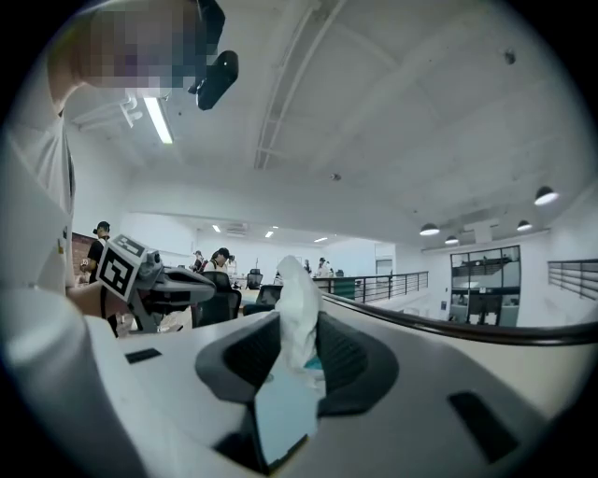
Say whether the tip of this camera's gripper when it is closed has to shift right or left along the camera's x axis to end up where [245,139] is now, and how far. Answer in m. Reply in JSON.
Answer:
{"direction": "left", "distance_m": 1.010}

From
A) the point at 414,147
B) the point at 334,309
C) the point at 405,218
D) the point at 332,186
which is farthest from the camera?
the point at 405,218

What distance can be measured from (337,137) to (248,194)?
211.9cm

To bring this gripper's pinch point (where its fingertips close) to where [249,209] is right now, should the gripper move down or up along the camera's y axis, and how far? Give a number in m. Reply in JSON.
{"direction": "up", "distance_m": 0.691}

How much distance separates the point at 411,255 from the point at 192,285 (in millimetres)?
6613

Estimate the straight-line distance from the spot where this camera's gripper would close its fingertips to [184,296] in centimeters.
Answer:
19.7

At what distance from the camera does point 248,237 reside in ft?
16.58

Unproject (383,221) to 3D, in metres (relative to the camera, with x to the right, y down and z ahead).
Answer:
(2.622, -0.585, 4.050)

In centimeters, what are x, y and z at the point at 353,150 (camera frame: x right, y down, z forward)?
(108.1, -181.7, 247.9)

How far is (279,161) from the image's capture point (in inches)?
114.66

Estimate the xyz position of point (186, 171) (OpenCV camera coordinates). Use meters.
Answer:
(-2.481, -1.507, 2.400)

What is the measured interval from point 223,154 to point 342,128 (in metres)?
2.39

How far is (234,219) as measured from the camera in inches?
105.51

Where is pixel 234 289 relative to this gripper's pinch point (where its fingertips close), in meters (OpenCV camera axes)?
(-0.648, 0.446, 1.194)

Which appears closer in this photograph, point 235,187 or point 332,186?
point 235,187

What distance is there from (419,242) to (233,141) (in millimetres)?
6820

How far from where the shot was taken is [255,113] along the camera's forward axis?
1.60m

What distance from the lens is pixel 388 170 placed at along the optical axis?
286.7 cm

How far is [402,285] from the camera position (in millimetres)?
4578

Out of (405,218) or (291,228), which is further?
(405,218)

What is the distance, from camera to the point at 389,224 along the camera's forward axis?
4.13 metres

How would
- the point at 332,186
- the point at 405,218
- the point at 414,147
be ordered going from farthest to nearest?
the point at 405,218 > the point at 332,186 > the point at 414,147

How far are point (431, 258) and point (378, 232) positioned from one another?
3891mm

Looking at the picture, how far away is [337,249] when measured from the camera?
5.79m

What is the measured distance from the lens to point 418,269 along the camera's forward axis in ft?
15.96

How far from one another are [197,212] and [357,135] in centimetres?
338.6
